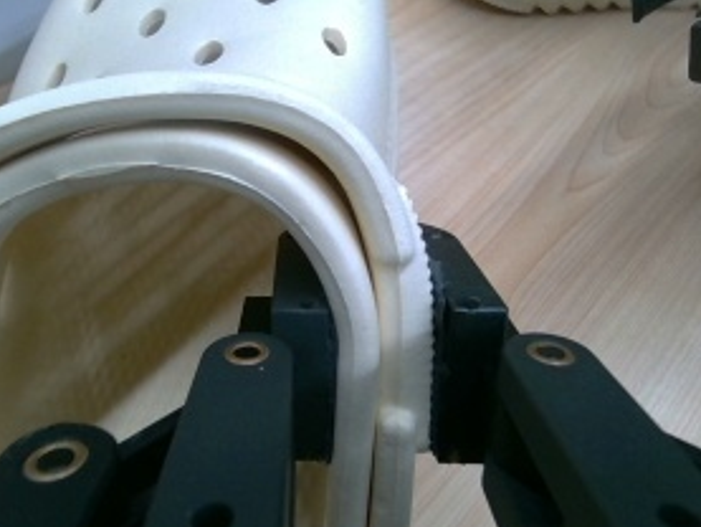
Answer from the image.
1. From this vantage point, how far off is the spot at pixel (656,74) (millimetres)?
around 289 mm
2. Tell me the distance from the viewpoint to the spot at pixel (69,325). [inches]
around 7 in
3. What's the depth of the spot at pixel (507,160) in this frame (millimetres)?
around 243 mm
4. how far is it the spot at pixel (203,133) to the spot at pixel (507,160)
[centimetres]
around 19 cm
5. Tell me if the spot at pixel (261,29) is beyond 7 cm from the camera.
yes
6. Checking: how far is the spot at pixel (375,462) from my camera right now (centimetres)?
around 9 cm
